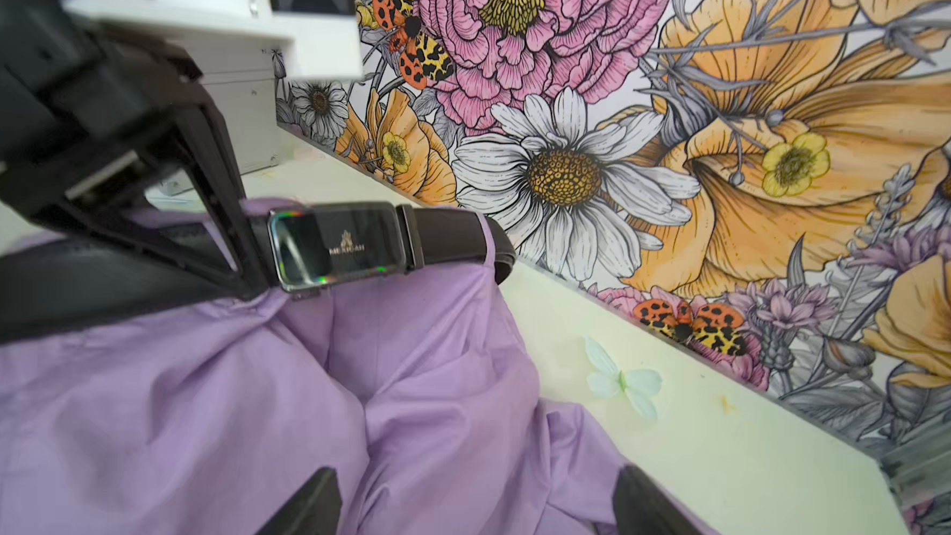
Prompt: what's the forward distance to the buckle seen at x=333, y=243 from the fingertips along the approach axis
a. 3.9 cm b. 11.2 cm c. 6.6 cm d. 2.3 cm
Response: b. 11.2 cm

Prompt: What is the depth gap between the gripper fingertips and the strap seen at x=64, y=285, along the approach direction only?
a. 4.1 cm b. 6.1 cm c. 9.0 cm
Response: b. 6.1 cm

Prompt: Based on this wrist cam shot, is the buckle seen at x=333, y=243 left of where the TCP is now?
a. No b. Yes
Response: b. Yes

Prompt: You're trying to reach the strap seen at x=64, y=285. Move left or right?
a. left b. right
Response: a. left

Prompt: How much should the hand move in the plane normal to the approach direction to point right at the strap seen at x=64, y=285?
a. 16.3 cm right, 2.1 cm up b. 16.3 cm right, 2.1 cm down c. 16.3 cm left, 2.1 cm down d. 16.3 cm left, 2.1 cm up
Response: d. 16.3 cm left, 2.1 cm up

